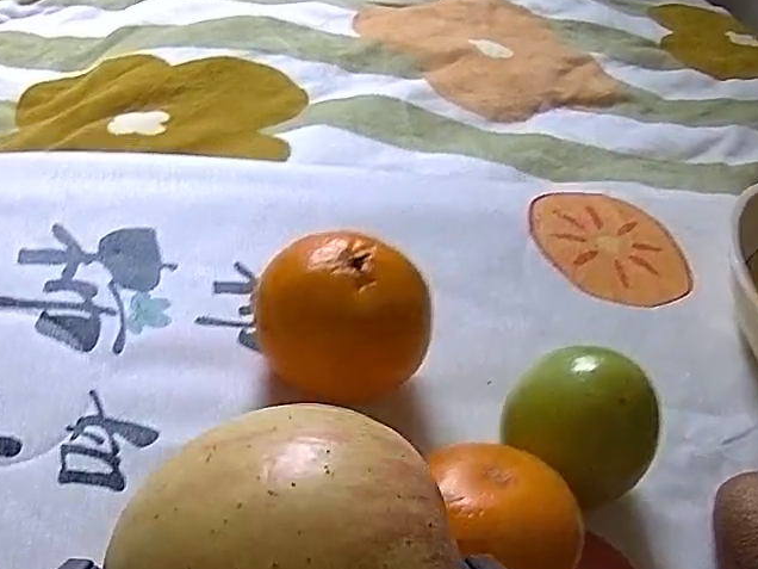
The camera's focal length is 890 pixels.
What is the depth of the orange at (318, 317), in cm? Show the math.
True span ≈ 5.9 cm
Edge pixels: (254, 317), (430, 317)
Span in pixels = 430 - 254 = 176 px
Distance = focal length × true span / span in pixels = 890 × 5.9 / 176 = 29.8 cm
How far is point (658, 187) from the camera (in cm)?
77.6
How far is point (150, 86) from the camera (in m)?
0.759
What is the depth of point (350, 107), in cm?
76.0
